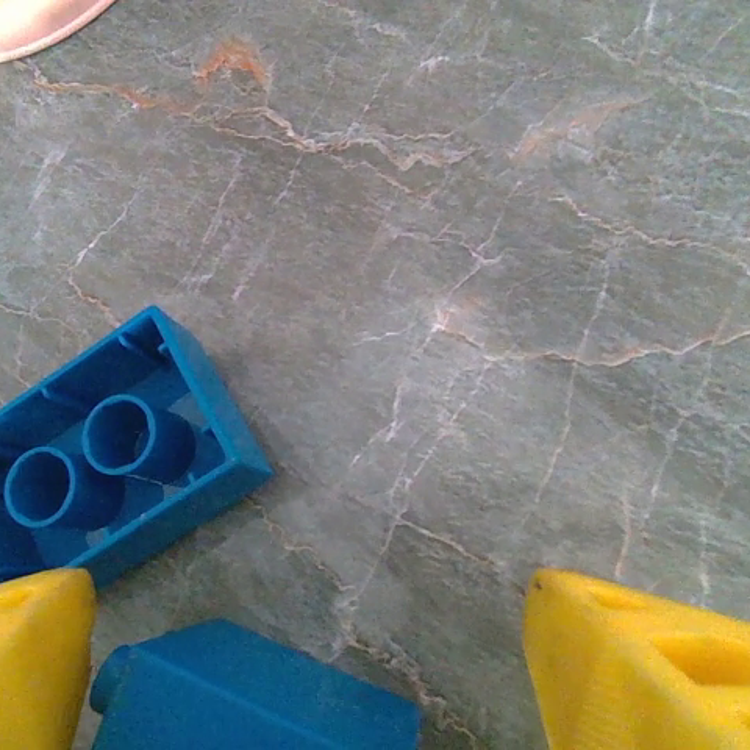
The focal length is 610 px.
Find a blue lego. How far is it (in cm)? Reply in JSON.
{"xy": [172, 457], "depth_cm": 10.4}
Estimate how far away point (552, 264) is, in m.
0.11
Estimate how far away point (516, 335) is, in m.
0.11
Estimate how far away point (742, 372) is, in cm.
10.1
